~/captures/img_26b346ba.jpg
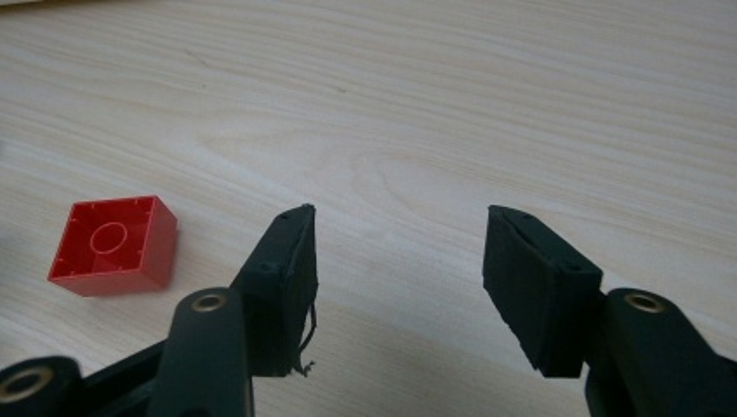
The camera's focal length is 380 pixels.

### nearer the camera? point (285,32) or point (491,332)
Point (491,332)

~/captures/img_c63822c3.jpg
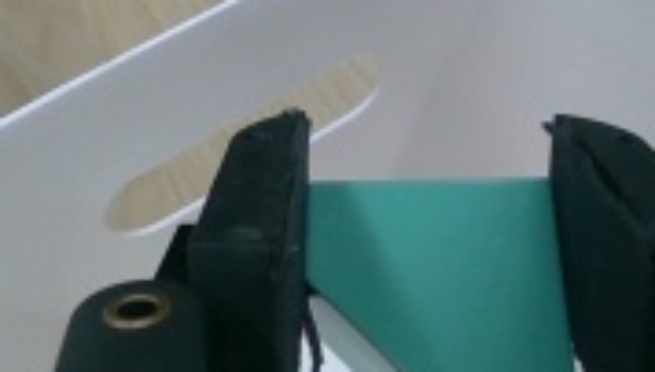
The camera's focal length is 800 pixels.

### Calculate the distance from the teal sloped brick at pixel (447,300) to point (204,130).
Around 4.5 inches

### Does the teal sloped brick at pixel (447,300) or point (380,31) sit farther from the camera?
Point (380,31)

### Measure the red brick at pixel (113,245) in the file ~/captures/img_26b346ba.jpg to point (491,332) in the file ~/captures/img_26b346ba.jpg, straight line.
Around 5.8 inches

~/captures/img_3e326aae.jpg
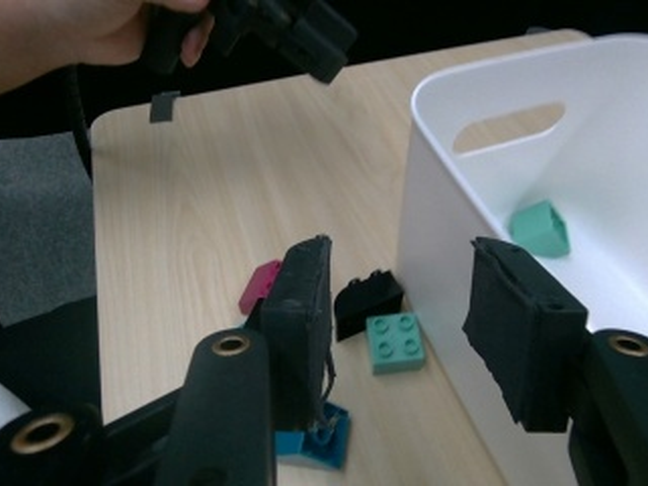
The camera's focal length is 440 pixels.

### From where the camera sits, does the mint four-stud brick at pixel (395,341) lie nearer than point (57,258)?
Yes

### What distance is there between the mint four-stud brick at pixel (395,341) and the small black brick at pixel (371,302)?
Around 1.1 inches

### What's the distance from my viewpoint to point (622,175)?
Around 11.2 inches

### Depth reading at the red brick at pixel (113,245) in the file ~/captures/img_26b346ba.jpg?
Around 5.6 inches

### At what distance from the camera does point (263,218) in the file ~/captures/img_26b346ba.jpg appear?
Around 6.5 inches

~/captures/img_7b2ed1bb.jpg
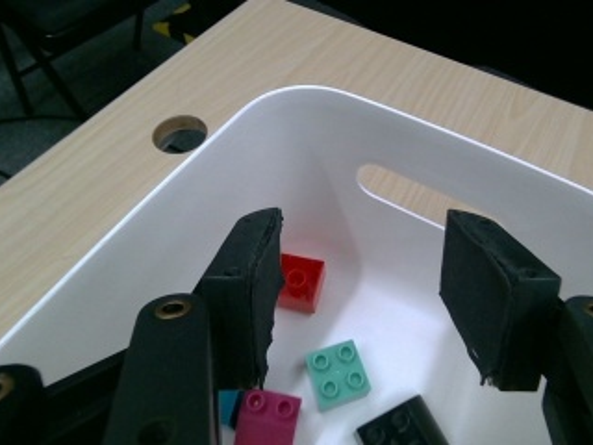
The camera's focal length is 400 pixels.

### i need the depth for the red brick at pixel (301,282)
Around 10.5 inches

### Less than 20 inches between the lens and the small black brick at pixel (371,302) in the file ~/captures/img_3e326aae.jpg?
Yes

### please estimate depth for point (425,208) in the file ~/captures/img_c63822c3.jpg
Around 4.0 inches

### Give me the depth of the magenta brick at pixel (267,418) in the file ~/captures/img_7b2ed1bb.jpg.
Around 8.4 inches

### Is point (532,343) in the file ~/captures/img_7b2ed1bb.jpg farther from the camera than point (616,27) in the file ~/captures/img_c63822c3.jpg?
No

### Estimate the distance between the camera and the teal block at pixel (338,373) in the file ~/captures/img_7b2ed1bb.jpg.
Around 9.4 inches

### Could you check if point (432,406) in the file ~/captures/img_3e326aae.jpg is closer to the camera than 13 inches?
Yes

